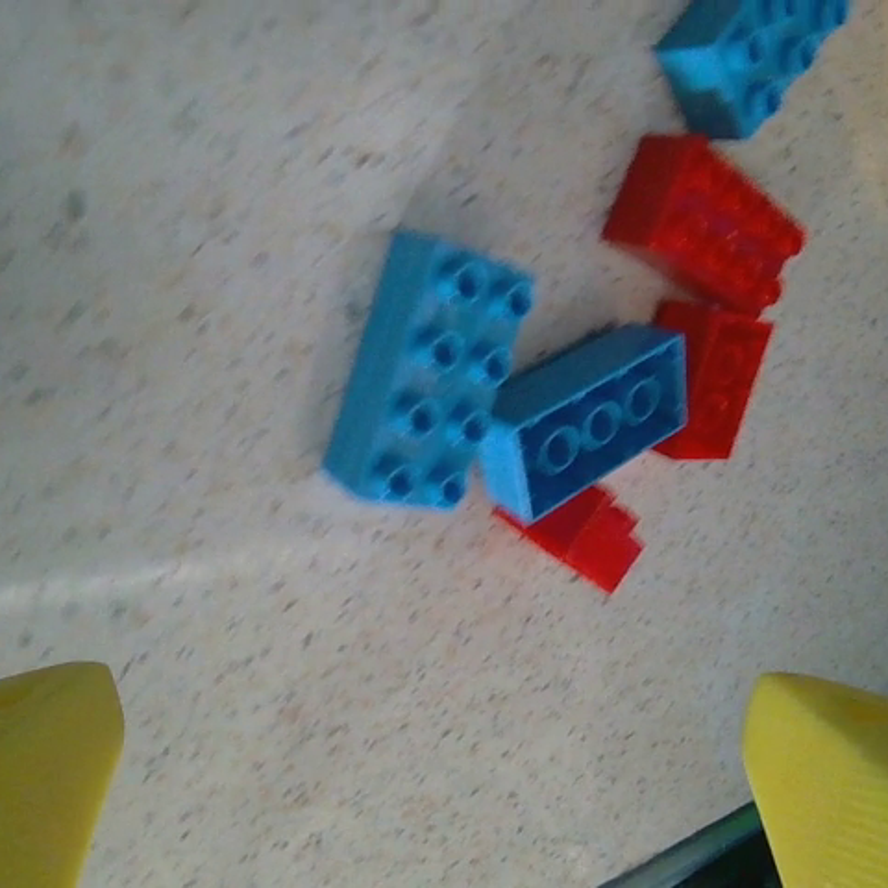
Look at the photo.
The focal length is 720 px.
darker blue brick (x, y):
column 587, row 422
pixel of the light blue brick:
column 430, row 367
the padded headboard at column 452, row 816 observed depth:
padded headboard not visible
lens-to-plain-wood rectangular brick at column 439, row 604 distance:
plain-wood rectangular brick not found
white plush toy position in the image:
no white plush toy in this image
